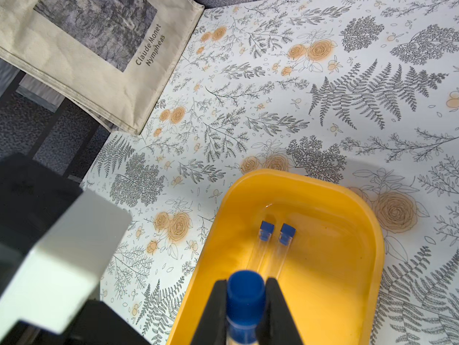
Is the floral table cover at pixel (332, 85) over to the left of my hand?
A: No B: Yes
A: No
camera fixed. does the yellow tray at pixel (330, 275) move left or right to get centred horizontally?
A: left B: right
A: left
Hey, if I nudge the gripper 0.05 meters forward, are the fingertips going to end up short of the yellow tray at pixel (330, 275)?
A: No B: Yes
B: Yes
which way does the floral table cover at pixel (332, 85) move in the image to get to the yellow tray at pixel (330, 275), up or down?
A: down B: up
A: down
